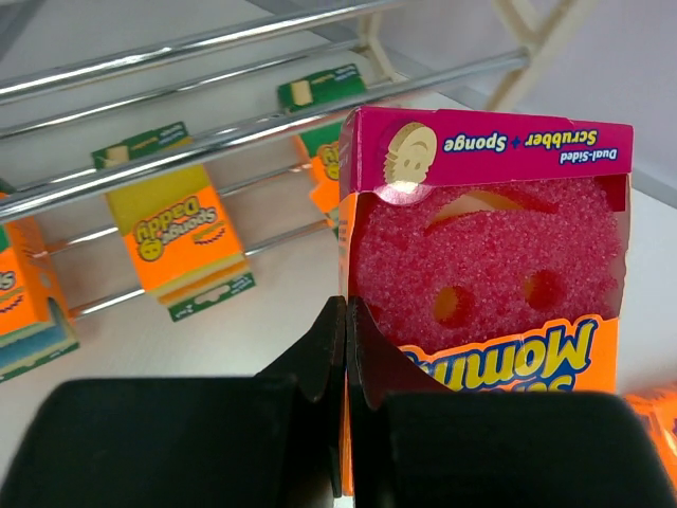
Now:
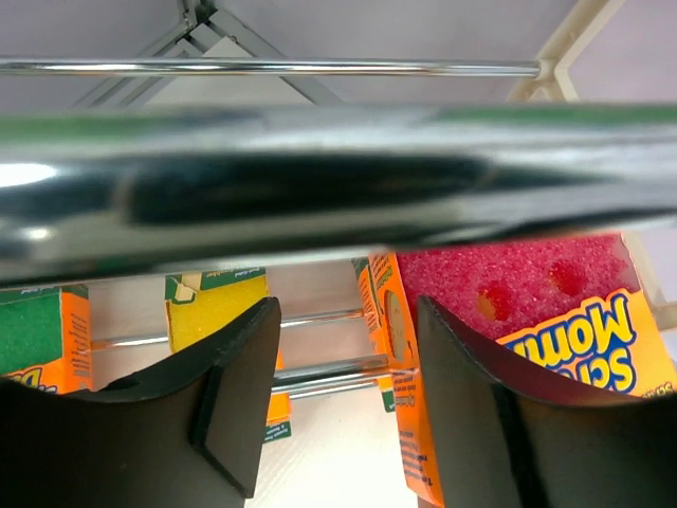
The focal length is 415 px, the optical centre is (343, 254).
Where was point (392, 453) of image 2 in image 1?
hidden
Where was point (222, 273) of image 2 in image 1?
[148, 144]
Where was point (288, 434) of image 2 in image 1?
[253, 284]
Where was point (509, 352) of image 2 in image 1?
on the gripper
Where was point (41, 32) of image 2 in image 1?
out of view
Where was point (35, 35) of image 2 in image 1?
out of view
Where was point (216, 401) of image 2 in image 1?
on the gripper
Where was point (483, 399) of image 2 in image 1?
on the gripper
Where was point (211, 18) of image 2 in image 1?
out of view
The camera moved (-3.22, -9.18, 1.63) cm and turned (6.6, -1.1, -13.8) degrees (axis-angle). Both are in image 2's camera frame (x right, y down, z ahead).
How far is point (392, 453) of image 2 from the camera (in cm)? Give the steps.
Match in image 1: hidden, so can't triangulate
Estimated depth ~ 35.4 cm
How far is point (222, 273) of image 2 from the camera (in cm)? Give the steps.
Match in image 1: (148, 144)
Lens distortion: small
Corrected for the turn = (148, 144) rotated by (-6.6, 1.1, 13.8) degrees = (188, 154)
Shift in y = 154 - 273 = -119 px
Pixels from centre = 154 - 254 = -100 px
Depth = (focal length * move down - pixels from centre * move ahead) / shift = (415 * (-9.18) - (-100) * 1.63) / (-119) = (-3809.7 - (-163)) / (-119) = -3646.7 / (-119) = 30.6 cm
